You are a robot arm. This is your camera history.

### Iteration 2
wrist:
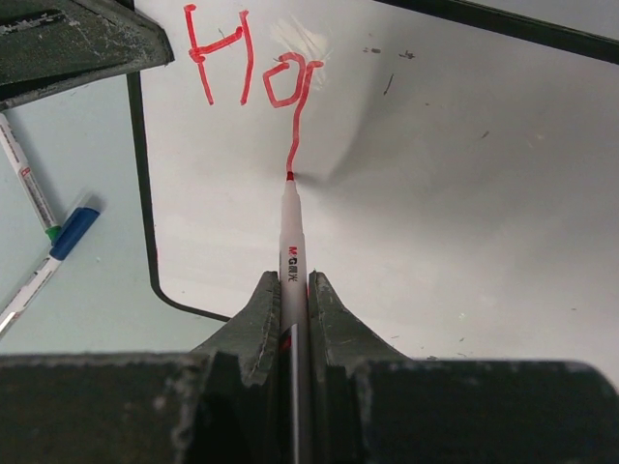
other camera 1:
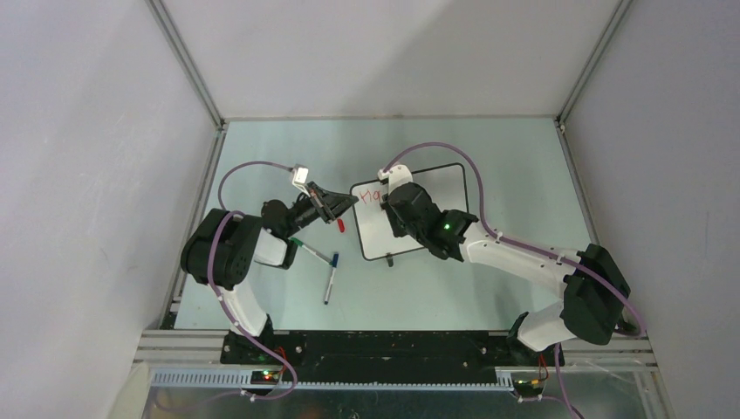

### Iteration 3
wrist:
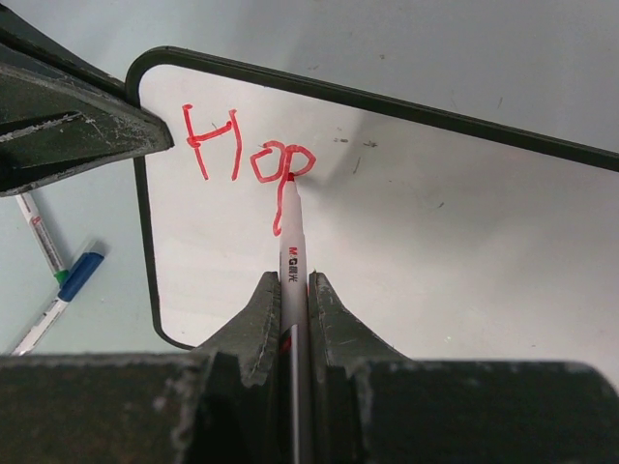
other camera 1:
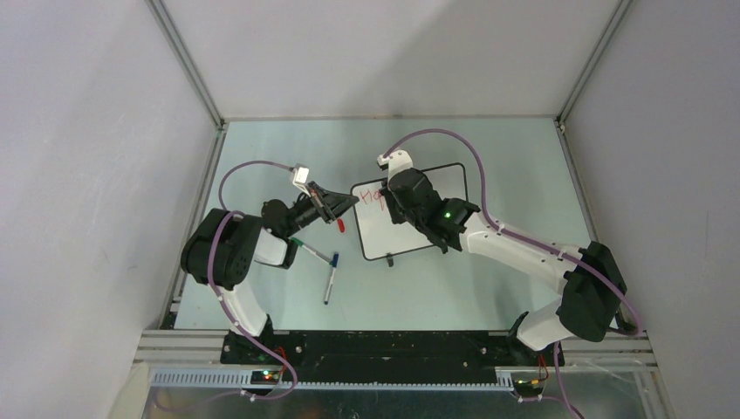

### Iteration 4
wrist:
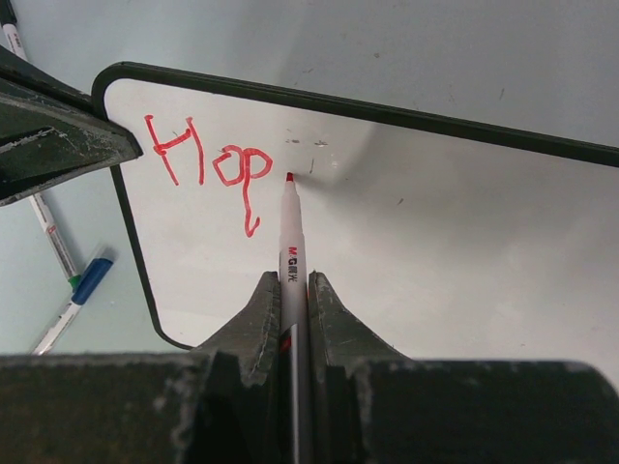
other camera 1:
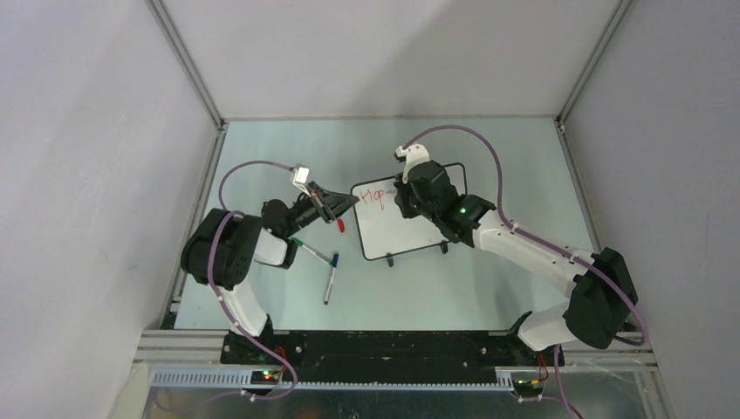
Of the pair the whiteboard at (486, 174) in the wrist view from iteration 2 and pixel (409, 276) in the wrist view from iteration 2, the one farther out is pixel (409, 276) in the wrist view from iteration 2.
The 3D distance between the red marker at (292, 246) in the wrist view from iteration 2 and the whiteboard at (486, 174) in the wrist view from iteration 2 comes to 0.084 m.
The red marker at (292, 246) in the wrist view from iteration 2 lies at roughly 0.152 m from the camera.
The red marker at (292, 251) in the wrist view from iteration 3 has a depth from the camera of 0.148 m.
